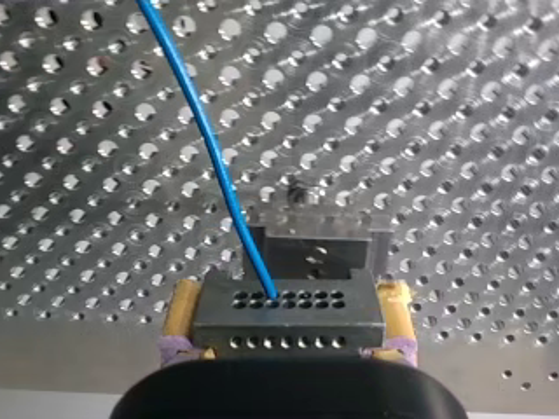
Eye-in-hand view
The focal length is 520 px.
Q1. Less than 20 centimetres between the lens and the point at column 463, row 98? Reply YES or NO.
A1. NO

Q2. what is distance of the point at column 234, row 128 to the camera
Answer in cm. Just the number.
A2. 25.8

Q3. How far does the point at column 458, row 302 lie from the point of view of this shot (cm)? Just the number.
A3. 30.9

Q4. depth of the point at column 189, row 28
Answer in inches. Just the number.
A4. 9.3

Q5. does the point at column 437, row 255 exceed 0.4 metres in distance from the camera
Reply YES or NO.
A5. NO

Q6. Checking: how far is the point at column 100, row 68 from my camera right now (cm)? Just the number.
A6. 24.7

